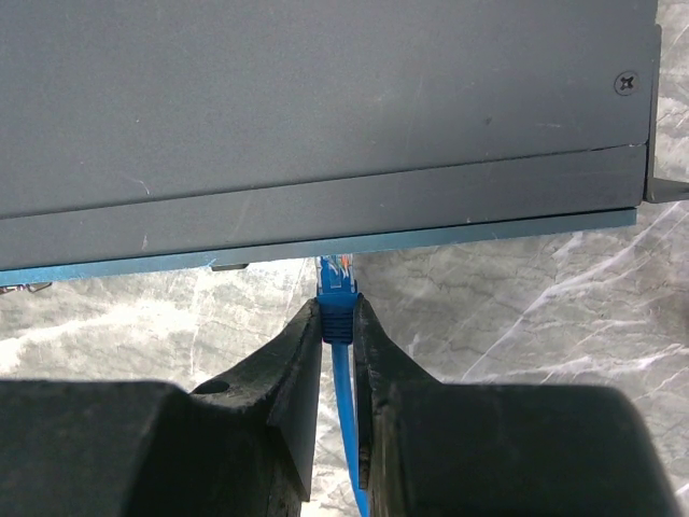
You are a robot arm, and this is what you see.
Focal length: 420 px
**Question:** depth of the surface at 228,332
Give it in cm. Answer in JSON.
**Answer:** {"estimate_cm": 17.5}

**Question:** Tell me the distance between the surface at 610,291 and the surface at 228,332. Give it in cm. Answer in JSON.
**Answer:** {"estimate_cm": 15.0}

**Question:** What's the distance from my viewpoint to the surface at 181,276 (cm)? Answer in JSON.
**Answer:** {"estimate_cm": 16.9}

**Question:** What's the distance from my viewpoint to the surface at 557,359 (cm)? Answer in JSON.
**Answer:** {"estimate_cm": 16.6}

**Question:** What's the distance between the surface at 557,359 and the surface at 181,276 (cm)? Answer in JSON.
**Answer:** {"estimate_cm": 15.3}

